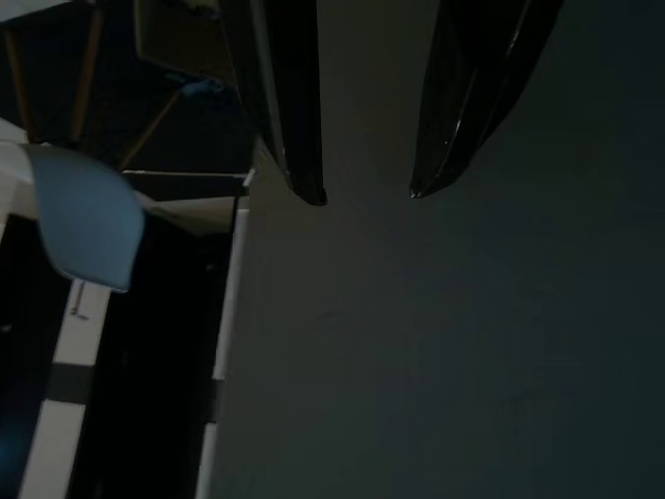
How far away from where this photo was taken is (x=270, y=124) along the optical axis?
74mm

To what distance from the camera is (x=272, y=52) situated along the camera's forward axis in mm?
64

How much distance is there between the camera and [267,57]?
64mm

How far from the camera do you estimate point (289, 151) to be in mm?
80

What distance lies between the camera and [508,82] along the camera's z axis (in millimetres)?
69

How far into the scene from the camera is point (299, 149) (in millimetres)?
80

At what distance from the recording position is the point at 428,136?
0.10 metres

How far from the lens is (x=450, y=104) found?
77 millimetres

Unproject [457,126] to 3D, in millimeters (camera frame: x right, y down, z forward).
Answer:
(23, -24, 77)

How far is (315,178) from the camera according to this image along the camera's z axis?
3.50 inches
